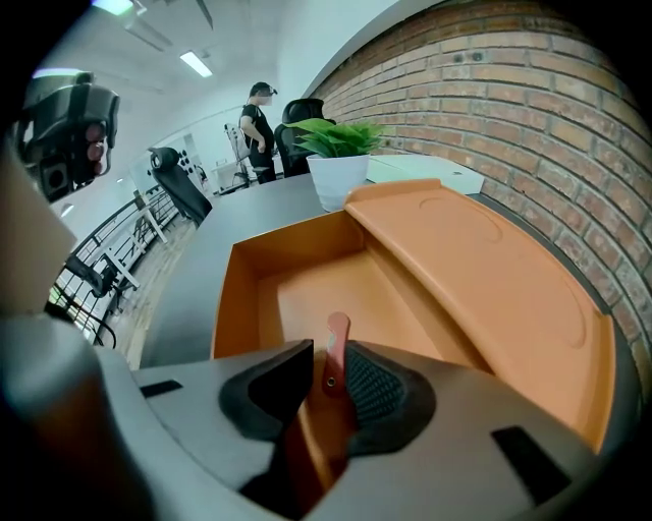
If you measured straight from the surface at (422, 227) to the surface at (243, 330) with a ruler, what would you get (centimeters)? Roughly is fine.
16 cm
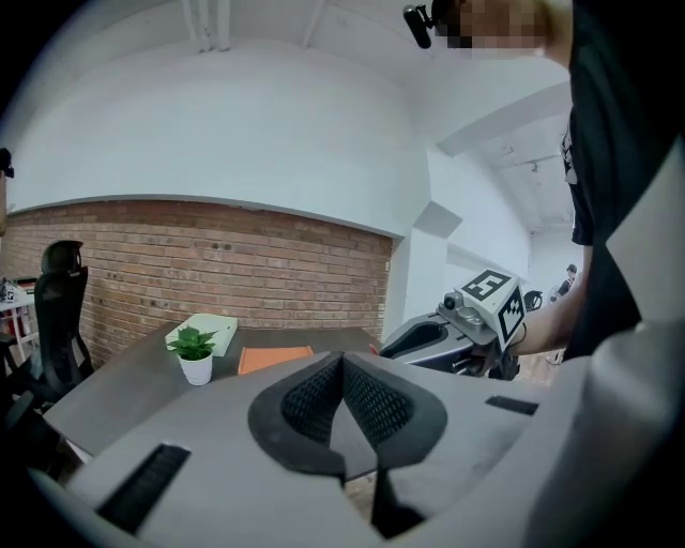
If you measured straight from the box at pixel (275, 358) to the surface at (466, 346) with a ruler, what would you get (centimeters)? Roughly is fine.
54 cm
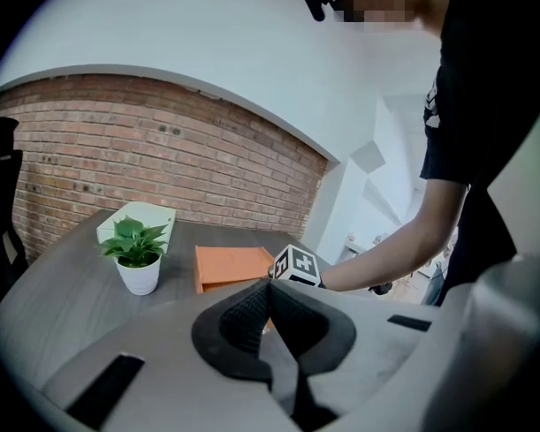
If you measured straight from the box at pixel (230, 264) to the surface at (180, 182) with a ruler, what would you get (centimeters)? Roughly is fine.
52 cm
